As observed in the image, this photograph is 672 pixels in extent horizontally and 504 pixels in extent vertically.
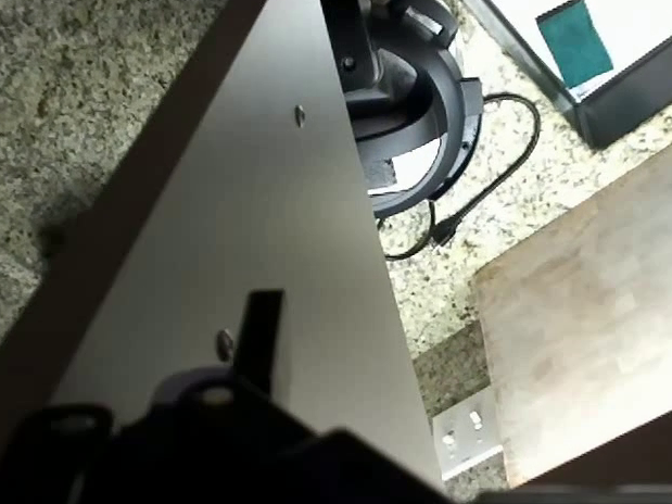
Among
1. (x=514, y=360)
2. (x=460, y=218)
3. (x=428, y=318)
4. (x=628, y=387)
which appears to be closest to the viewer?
(x=628, y=387)

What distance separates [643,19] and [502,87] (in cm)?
26.3

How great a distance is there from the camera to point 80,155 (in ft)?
3.68

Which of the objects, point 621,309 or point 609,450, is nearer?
point 609,450

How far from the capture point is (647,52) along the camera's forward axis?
3.662 feet

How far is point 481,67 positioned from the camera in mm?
992

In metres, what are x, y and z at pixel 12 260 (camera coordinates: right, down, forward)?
(-0.449, 0.011, 1.122)

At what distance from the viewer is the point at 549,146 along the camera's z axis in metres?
1.04

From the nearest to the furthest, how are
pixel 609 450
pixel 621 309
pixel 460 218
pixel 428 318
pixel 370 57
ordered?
pixel 609 450 < pixel 370 57 < pixel 621 309 < pixel 460 218 < pixel 428 318

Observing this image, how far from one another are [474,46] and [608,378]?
0.43 m

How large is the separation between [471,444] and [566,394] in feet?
0.58

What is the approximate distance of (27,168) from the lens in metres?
1.14

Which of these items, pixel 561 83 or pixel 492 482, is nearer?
pixel 492 482

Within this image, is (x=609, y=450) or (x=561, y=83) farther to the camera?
(x=561, y=83)

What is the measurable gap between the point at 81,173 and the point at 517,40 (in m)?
0.64

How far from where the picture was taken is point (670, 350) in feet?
2.78

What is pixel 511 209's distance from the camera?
1.11m

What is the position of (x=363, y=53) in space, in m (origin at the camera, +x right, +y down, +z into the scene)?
(0.025, -0.183, 0.730)

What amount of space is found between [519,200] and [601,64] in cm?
23.3

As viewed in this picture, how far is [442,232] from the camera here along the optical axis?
1128mm

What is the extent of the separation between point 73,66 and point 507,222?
2.040 ft

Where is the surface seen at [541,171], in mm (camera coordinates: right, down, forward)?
(278, -110, 1066)

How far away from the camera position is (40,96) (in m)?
1.07
